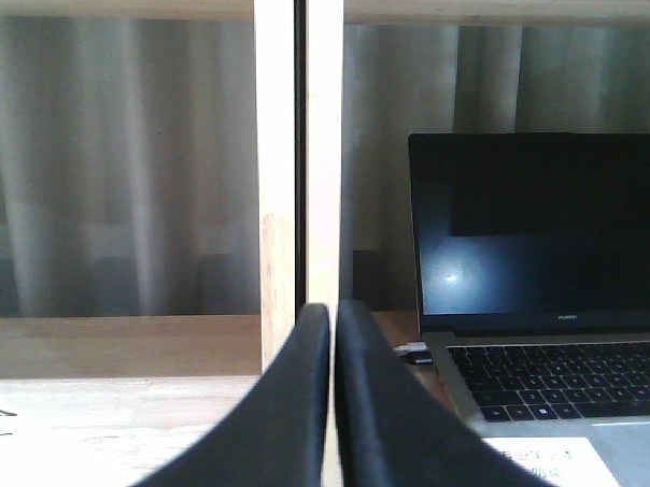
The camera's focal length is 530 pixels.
Along where the gripper points, the separation between its tips and the paper @ (565, 460) is 17.2 cm.
From the hand's current position, the paper @ (565, 460) is to the right.
Seen from the hand camera, aiming at the paper @ (565, 460) calls for a shift down.
